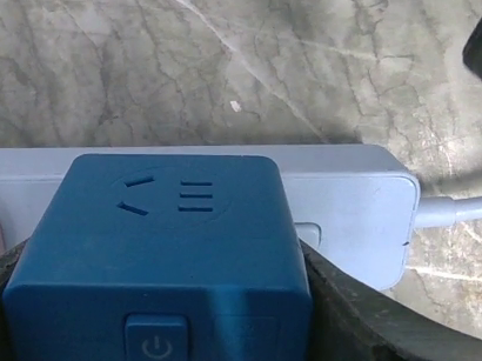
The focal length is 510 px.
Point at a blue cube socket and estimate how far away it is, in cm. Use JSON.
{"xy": [156, 295], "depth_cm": 9.3}
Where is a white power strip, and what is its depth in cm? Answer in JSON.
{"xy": [353, 191], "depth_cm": 15.4}
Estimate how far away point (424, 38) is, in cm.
17.6
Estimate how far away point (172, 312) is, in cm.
9.5
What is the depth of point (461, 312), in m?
0.19
